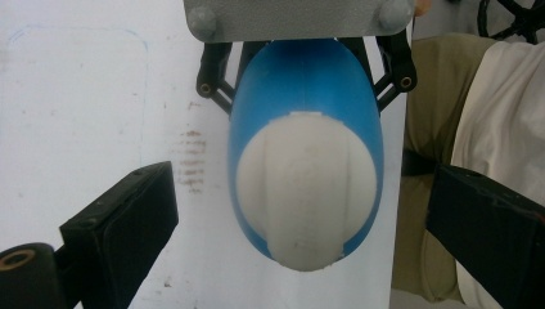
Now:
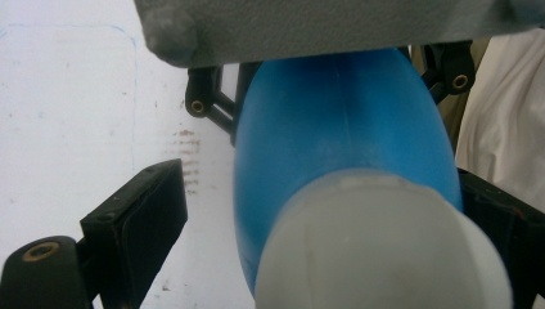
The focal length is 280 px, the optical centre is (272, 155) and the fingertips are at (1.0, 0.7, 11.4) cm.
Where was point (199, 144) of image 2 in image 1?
[205, 145]
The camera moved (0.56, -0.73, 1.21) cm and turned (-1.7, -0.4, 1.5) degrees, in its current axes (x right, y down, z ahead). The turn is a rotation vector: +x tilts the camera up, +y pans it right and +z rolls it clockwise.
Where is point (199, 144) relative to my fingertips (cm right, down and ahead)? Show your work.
In image 1: (205, 145)
Lens distortion: small
With the camera's turn undone = (205, 145) rotated by (1.7, 0.4, -1.5) degrees = (207, 138)
Shift in x = 207 - 199 = 8 px, too small to triangulate
Depth by eye ≈ 31.1 cm
Right of the camera = (x - centre x) × depth / focal length = (199 - 272) × 31.1 / 280 = -8.1 cm
Down from the camera = (y - centre y) × depth / focal length = (144 - 155) × 31.1 / 280 = -1.2 cm
From the fingertips = (right, down, depth) - fingertips = (-8.1, -1.2, 31.1) - (1.0, 0.7, 11.4) = (-9.1, -1.9, 19.7) cm
Would closing now pinch that exact spot? no
